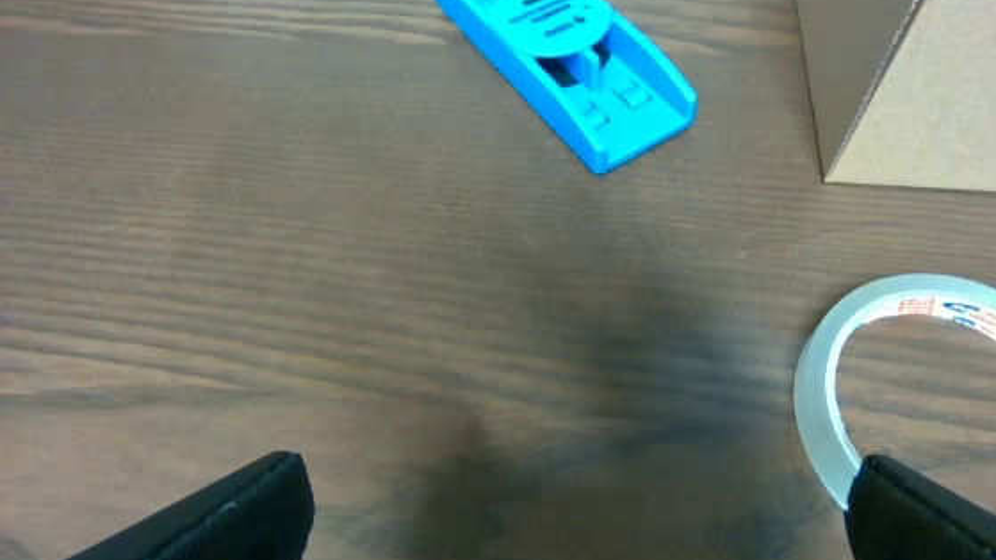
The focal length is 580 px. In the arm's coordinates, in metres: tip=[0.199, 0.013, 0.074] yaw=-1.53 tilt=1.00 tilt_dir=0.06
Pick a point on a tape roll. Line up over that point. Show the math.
Tape roll: pixel (920, 295)
Going straight down, the gripper lands at: (577, 548)
Offset right in the picture ≈ 0.116 m
Offset up in the picture ≈ 0.078 m
Picture right, in the arm's axes = (cos(yaw), sin(yaw)) = (cos(-1.53), sin(-1.53)) = (0.041, -0.999)
Picture up, in the arm's axes = (-sin(yaw), cos(yaw)) = (0.999, 0.041)
Move = offset right × picture right + offset up × picture up = 0.116 × (0.041, -0.999) + 0.078 × (0.999, 0.041) = (0.083, -0.113) m
Goal = tip + move = (0.199, 0.013) + (0.083, -0.113) = (0.282, -0.100) m
Length of the move = √(0.083² + (-0.113)²) = 0.140 m
Lined up to begin with (within 0.02 m)? 0.140 ≥ 0.02, so no
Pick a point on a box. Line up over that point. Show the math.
Box: pixel (971, 54)
Going straight down, the gripper lands at: (577, 548)
Offset right in the picture ≈ 0.118 m
Offset up in the picture ≈ 0.129 m
Picture right, in the arm's axes = (cos(yaw), sin(yaw)) = (cos(-1.53), sin(-1.53)) = (0.041, -0.999)
Picture up, in the arm's axes = (-sin(yaw), cos(yaw)) = (0.999, 0.041)
Move = offset right × picture right + offset up × picture up = 0.118 × (0.041, -0.999) + 0.129 × (0.999, 0.041) = (0.134, -0.113) m
Goal = tip + move = (0.199, 0.013) + (0.134, -0.113) = (0.333, -0.100) m
Length of the move = √(0.134² + (-0.113)²) = 0.175 m
Lined up to begin with (within 0.02 m)? 0.175 ≥ 0.02, so no
